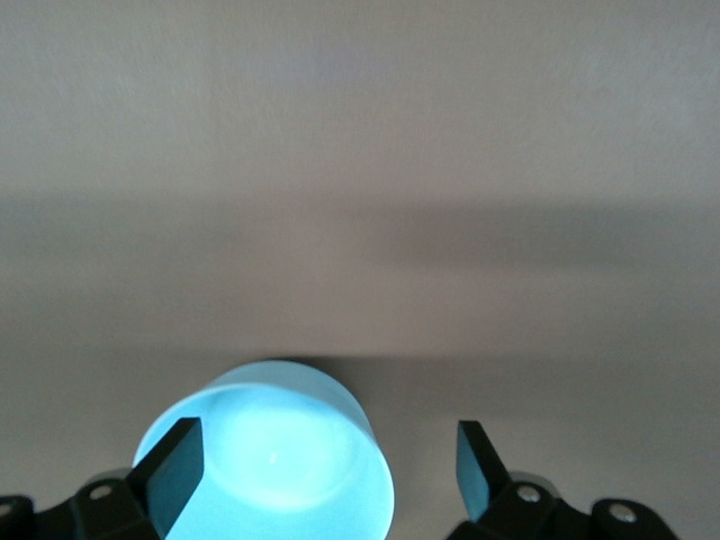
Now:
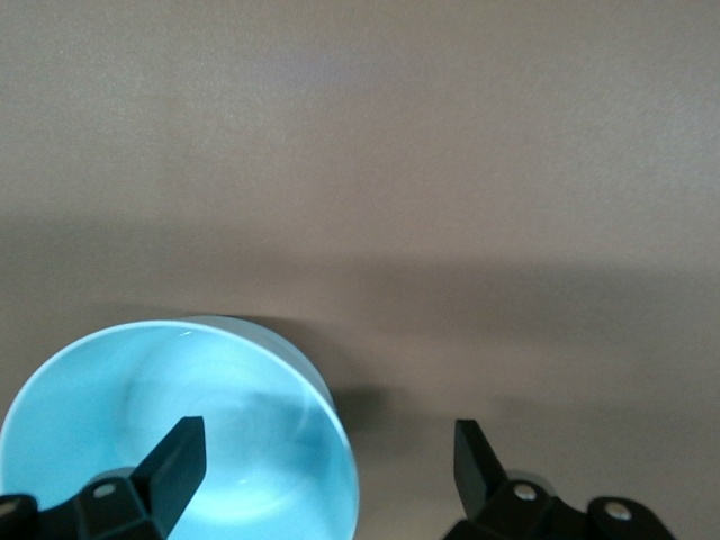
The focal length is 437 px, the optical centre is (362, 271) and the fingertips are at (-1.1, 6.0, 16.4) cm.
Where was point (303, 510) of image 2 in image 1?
[349, 500]
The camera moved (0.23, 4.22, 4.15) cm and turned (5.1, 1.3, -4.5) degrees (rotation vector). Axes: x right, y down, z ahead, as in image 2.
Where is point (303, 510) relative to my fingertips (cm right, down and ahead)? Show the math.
Match in image 1: (349, 500)
Lens distortion: small
Without the rotation = (349, 500) rotated by (-5.1, -1.3, 4.5) degrees = (318, 550)
Disparity in y = 550 - 510 = 40 px
Pixels from centre = 550 - 271 = 279 px
Depth = (focal length * move down - pixels from centre * move ahead) / disparity = (437 * 4.22 - 279 * 4.15) / 40 = (1844.14 - 1157.85) / 40 = 686.29 / 40 = 17.2 cm
Right of the camera = (x - centre x) * depth / focal length = (303 - 362) * 17.2 / 437 = -2.3 cm
Down from the camera = (y - centre y) * depth / focal length = (510 - 271) * 17.2 / 437 = 9.4 cm
Offset = (right, down, depth) - fingertips = (-2.3, 9.4, 17.2) - (-1.1, 6.0, 16.4) = (-1.2, 3.4, 0.8) cm
If I closed now, would that point be between the fingertips? no
